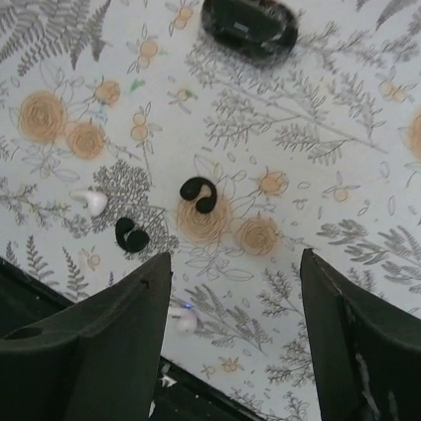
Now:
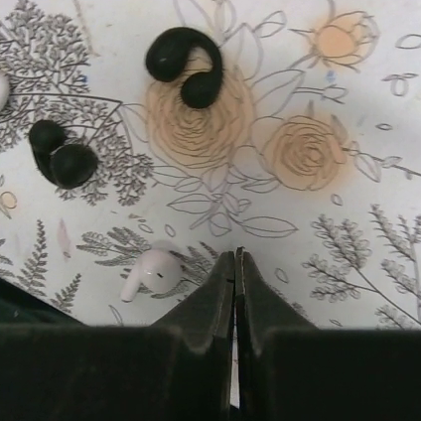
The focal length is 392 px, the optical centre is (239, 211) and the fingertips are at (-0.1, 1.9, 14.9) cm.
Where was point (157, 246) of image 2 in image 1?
[178, 287]
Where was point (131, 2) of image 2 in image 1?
[173, 163]
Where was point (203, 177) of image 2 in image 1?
[204, 248]
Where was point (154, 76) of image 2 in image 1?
[183, 198]
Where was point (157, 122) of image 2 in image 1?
[182, 219]
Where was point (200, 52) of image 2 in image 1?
[206, 187]
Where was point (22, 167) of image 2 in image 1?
[106, 242]
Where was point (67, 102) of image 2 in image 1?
[136, 208]
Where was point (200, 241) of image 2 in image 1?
[201, 283]
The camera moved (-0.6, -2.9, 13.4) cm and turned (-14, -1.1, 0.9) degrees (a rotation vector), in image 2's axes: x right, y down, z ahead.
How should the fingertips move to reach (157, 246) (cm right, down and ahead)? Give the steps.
In image 1: (178, 287)
Lens distortion: small
With the camera's turn undone = (178, 287) rotated by (14, 1.1, -0.9) degrees = (187, 191)
Disparity in y = 191 - 246 = -55 px
Pixels from centre = 191 - 211 = -20 px
Depth = (focal length * move down - pixels from centre * move ahead) / disparity = (392 * (-2.9) - (-20) * 13.4) / (-55) = (-1136.8 - (-268)) / (-55) = -868.8 / (-55) = 15.8 cm
Right of the camera = (x - centre x) * depth / focal length = (157 - 239) * 15.8 / 392 = -3.3 cm
Down from the camera = (y - centre y) * depth / focal length = (246 - 211) * 15.8 / 392 = 1.4 cm
Offset = (right, down, depth) - fingertips = (-3.3, 1.4, 15.8) - (-0.1, 1.9, 14.9) = (-3.2, -0.5, 0.9) cm
Between the fingers? maybe
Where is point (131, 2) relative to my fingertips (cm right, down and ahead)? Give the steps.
In image 1: (173, 163)
Lens distortion: small
With the camera's turn undone = (173, 163) rotated by (14, 1.1, -0.9) degrees = (175, 62)
Disparity in y = 62 - 2 = 60 px
Pixels from centre = 62 - 211 = -149 px
Depth = (focal length * move down - pixels from centre * move ahead) / disparity = (392 * (-2.9) - (-149) * 13.4) / 60 = (-1136.8 - (-1996.6)) / 60 = 859.8 / 60 = 14.3 cm
Right of the camera = (x - centre x) * depth / focal length = (131 - 239) * 14.3 / 392 = -3.9 cm
Down from the camera = (y - centre y) * depth / focal length = (2 - 211) * 14.3 / 392 = -7.6 cm
Offset = (right, down, depth) - fingertips = (-3.9, -7.6, 14.3) - (-0.1, 1.9, 14.9) = (-3.8, -9.5, -0.6) cm
Between the fingers? no
